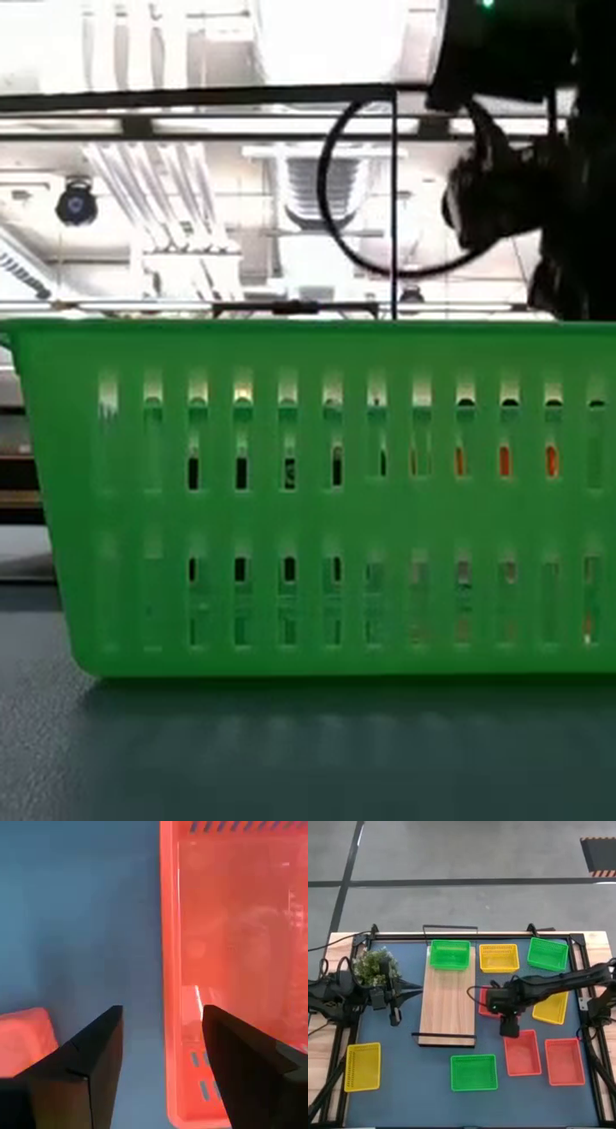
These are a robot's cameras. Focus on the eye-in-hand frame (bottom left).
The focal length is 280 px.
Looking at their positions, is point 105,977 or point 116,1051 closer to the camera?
point 116,1051

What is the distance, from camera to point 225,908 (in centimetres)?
15.4

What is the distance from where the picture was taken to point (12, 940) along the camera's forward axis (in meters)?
0.15

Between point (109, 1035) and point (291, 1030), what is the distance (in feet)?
0.44

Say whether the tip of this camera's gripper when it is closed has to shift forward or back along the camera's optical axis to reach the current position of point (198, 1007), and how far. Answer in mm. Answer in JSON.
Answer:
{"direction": "forward", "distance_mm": 54}

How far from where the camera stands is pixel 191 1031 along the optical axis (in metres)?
0.17

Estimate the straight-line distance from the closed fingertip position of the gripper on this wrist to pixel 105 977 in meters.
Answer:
0.06

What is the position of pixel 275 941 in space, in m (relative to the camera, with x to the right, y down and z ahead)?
(0.069, -0.019, 0.160)

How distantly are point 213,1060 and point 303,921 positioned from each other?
4.20 inches

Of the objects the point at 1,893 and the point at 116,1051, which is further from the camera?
the point at 1,893

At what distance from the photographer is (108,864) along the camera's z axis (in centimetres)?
14.6

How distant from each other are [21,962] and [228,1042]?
0.12 metres

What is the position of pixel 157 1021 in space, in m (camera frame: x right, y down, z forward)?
(0.002, 0.027, 0.164)

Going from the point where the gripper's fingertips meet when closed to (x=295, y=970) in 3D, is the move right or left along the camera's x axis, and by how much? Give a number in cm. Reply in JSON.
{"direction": "right", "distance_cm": 7.6}

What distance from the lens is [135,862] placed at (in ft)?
0.48

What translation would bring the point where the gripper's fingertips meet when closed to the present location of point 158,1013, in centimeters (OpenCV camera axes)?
(-0.4, 0.4, 5.3)

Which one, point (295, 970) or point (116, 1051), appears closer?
point (116, 1051)

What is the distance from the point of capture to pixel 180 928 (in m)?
0.15

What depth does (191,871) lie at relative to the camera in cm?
14.9

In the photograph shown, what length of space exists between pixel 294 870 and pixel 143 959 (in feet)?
0.31

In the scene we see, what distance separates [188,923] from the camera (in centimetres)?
15.4

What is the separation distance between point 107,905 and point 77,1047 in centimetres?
9.8

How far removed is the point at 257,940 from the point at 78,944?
0.10m

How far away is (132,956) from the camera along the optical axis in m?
0.16

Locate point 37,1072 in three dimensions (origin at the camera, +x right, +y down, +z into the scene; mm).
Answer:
(-25, 21, 58)
